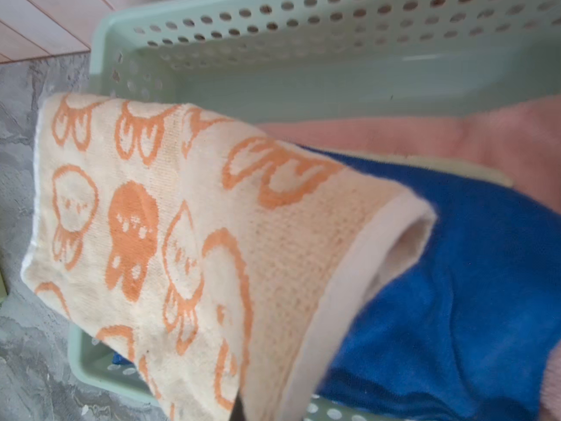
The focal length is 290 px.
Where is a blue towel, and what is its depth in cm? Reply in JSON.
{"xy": [445, 349], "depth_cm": 14.9}
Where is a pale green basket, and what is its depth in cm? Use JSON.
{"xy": [431, 37], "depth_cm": 20.1}
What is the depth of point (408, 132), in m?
0.206
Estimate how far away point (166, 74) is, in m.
0.273
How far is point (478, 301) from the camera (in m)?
0.140
